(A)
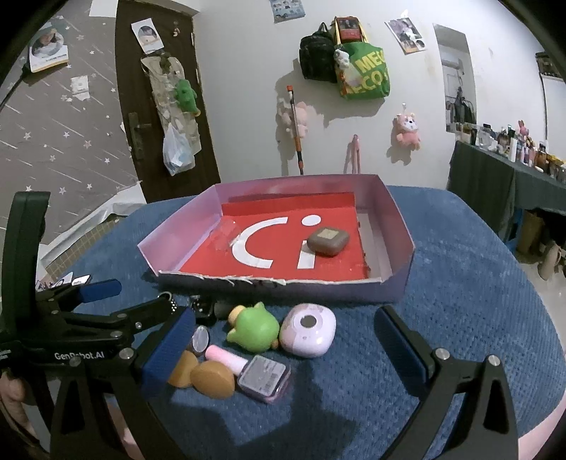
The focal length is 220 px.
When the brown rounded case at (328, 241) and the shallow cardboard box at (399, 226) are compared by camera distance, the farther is the brown rounded case.
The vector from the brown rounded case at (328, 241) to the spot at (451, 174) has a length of 1573mm.
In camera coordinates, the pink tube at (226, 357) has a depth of 161mm.
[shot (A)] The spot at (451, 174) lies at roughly 1179mm from the camera.
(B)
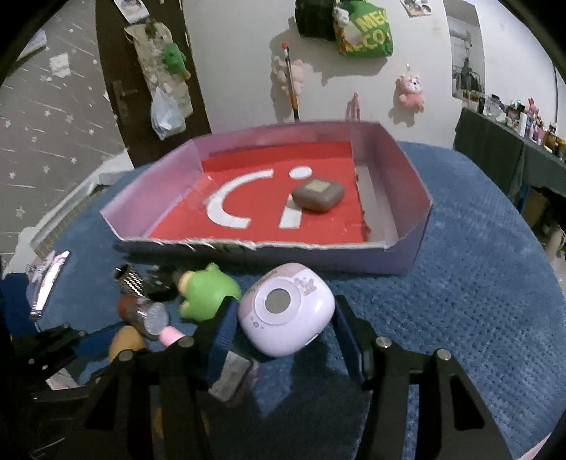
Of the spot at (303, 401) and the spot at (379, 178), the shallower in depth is the spot at (303, 401).
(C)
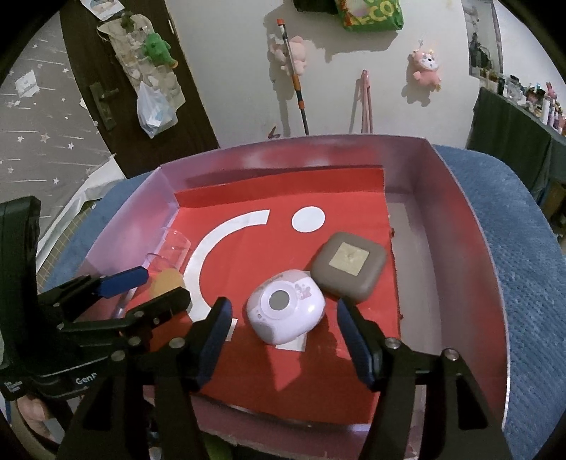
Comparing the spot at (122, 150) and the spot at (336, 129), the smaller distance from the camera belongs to the spot at (122, 150).
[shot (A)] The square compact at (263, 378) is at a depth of 140mm.
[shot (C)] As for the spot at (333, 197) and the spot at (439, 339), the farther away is the spot at (333, 197).
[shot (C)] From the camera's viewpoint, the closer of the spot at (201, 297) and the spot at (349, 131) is the spot at (201, 297).
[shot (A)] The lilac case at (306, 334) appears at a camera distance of 164mm.
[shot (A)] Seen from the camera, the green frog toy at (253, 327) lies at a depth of 170mm.
